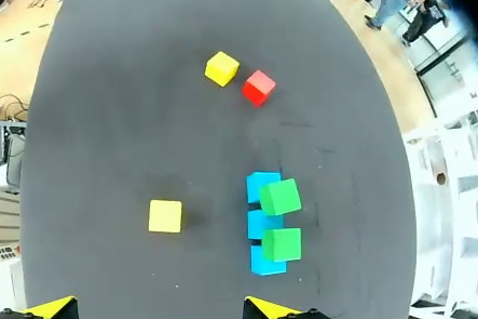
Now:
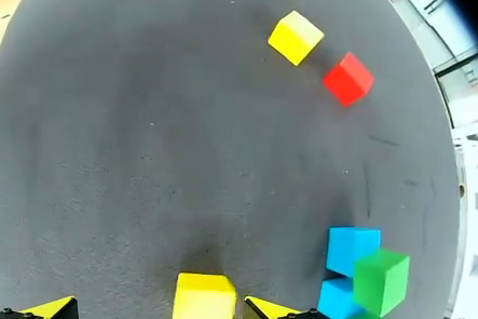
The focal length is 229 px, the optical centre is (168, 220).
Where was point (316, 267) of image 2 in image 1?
[241, 205]
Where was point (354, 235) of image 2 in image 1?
[256, 176]
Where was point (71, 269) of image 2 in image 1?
[90, 209]
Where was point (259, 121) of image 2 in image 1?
[195, 123]
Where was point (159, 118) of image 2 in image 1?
[140, 126]
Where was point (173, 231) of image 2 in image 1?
[148, 183]
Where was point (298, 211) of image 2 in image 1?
[221, 169]
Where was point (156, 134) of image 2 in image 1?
[139, 134]
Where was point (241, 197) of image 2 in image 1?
[185, 163]
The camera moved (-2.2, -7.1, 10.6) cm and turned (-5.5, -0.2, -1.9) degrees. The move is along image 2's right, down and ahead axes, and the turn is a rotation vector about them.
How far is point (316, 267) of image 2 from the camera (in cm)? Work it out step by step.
Match in image 1: (241, 205)
Lens distortion: too large to triangulate
Depth by eye ≈ 13.2 cm
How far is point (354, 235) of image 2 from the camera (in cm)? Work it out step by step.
Match in image 1: (256, 176)
Lens distortion: too large to triangulate
Depth by eye ≈ 10.5 cm
